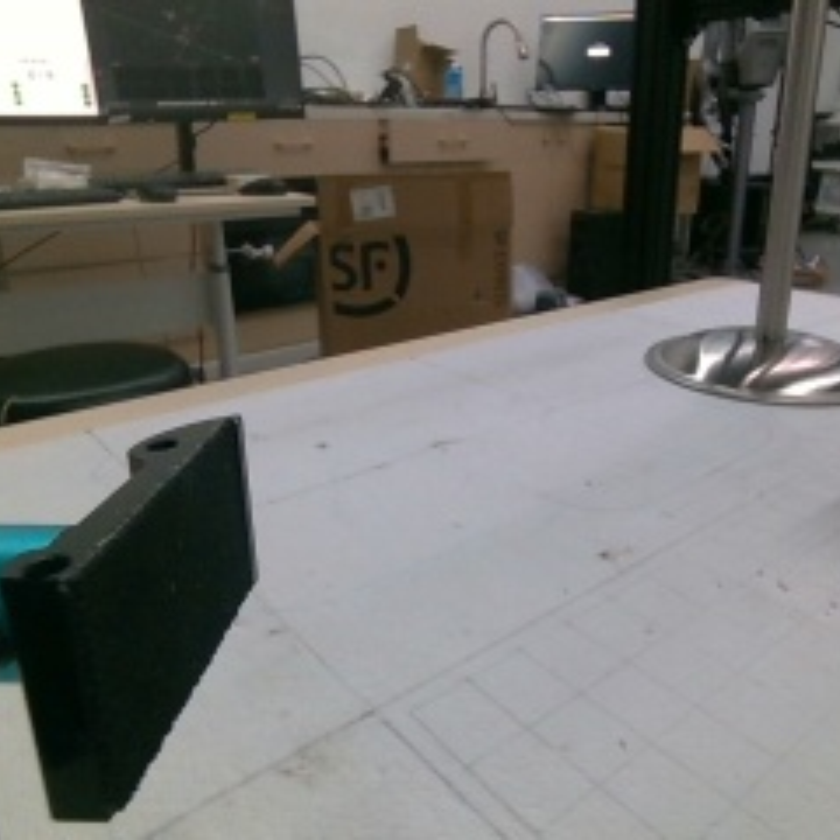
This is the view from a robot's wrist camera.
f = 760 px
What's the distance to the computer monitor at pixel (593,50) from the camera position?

Approximately 3430 millimetres.

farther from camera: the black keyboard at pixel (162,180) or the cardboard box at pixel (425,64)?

Farther: the cardboard box

